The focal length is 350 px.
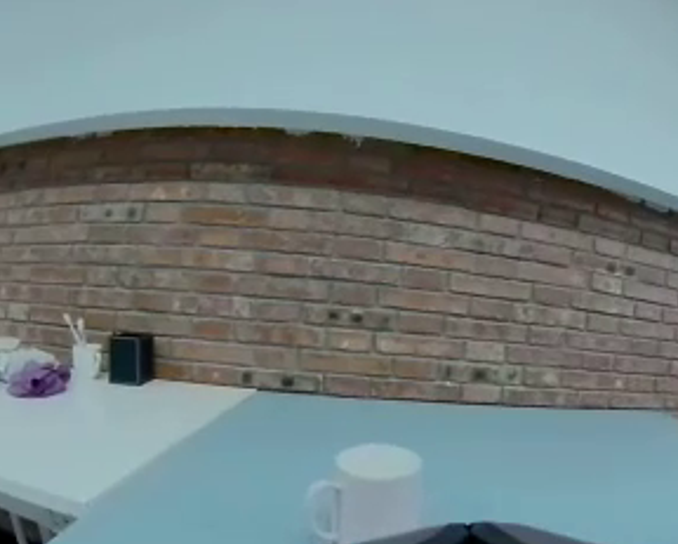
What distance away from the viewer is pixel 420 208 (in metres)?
0.854

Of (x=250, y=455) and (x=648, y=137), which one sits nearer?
(x=250, y=455)

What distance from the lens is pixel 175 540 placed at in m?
0.281

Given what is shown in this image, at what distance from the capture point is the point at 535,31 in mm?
742

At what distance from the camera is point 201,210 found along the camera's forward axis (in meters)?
0.938

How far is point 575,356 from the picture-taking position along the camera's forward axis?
0.749 metres

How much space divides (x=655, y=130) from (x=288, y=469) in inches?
43.61

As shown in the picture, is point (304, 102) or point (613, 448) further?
point (304, 102)

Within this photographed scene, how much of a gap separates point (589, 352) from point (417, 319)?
0.470m

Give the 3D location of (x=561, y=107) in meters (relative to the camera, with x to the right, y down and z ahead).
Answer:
(0.488, -0.416, 0.710)

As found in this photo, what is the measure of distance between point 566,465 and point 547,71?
875 millimetres

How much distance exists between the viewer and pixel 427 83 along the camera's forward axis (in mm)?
759

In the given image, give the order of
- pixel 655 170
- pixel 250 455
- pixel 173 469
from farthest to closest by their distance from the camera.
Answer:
1. pixel 655 170
2. pixel 250 455
3. pixel 173 469

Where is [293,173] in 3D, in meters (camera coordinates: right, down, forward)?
(-0.116, -0.242, 0.911)

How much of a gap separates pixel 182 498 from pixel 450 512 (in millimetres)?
307

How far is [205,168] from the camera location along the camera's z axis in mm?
948

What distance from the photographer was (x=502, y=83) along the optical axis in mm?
736

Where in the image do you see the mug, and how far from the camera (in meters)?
(373,493), 0.252 meters
